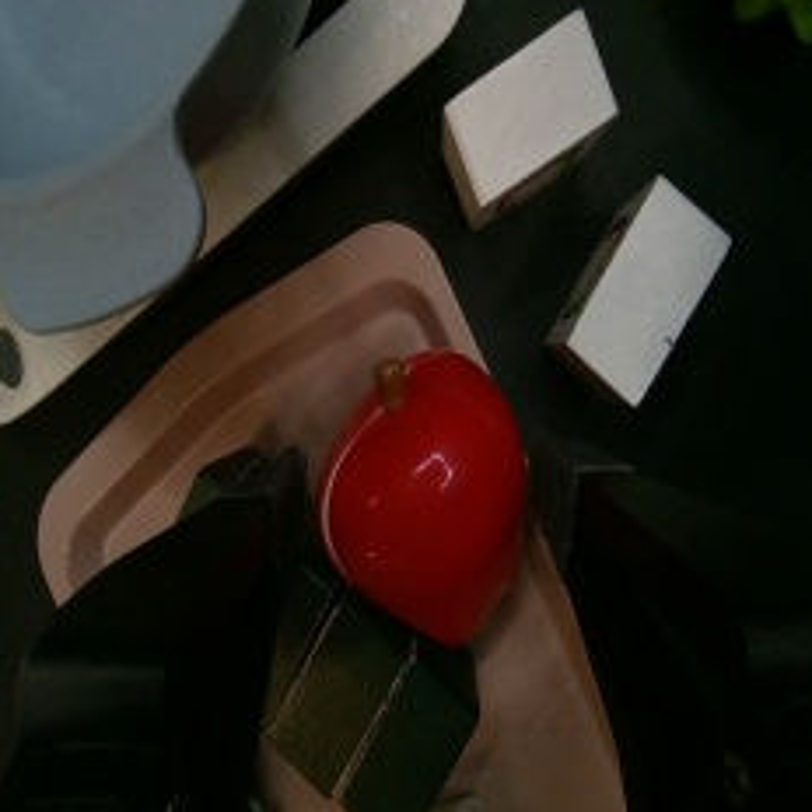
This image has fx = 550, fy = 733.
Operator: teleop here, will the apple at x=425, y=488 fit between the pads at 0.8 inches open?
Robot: no
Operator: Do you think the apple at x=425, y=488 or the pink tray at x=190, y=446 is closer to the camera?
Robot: apple
